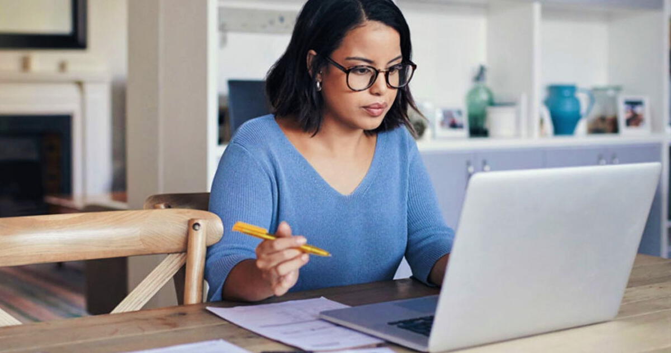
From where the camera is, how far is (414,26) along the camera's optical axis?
159 inches

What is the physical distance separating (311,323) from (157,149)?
204cm

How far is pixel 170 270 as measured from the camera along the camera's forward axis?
4.73ft

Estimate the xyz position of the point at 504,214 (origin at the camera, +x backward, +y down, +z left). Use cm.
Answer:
(-102, 5, -20)

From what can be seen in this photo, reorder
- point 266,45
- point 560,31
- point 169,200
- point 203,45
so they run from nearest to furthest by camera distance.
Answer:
point 169,200 < point 203,45 < point 266,45 < point 560,31

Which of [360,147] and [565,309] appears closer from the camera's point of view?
[565,309]

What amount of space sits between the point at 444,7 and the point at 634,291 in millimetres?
2807

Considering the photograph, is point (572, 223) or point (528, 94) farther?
point (528, 94)

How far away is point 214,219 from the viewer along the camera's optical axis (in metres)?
1.46

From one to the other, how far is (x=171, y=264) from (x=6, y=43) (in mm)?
5211

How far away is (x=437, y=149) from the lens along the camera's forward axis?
11.8 ft

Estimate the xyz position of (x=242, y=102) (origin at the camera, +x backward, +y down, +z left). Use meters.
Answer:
(-3.24, -0.28, 0.35)

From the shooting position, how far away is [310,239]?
168 centimetres

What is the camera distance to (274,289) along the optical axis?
3.99ft

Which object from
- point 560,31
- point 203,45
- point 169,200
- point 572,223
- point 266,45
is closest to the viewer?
point 572,223

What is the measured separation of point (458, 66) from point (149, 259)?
71.7 inches

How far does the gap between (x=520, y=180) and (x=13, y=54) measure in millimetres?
5786

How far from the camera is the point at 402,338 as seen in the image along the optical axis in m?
1.10

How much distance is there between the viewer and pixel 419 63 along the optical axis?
4082 millimetres

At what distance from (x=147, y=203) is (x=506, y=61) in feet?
9.24

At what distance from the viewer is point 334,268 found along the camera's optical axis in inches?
66.6

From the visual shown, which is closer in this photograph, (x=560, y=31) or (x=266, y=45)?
(x=266, y=45)

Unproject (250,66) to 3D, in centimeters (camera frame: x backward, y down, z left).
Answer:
(-365, -46, 36)
